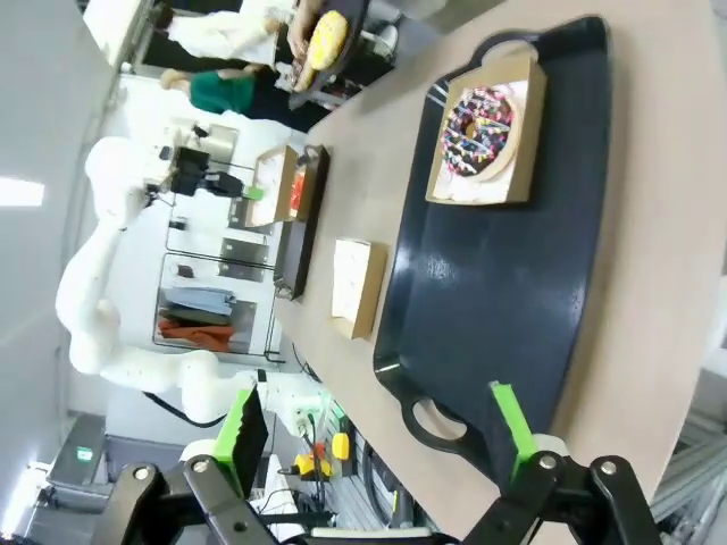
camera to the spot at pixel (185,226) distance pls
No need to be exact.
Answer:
roughly 154 in
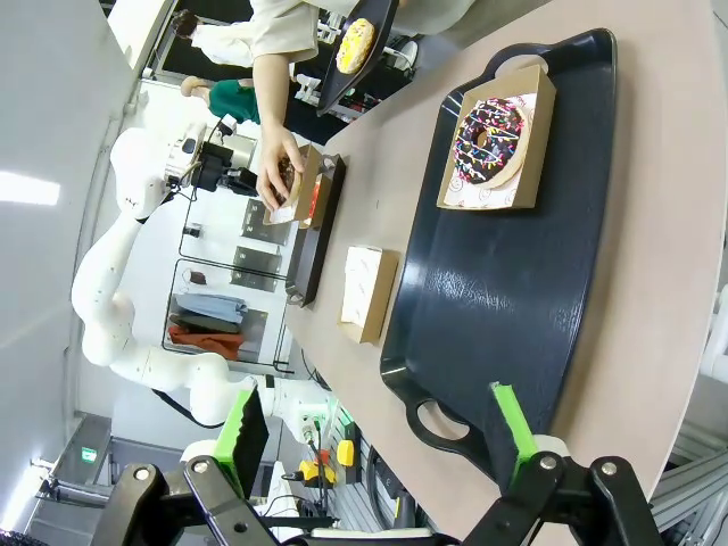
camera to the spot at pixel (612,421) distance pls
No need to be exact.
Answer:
roughly 9 in
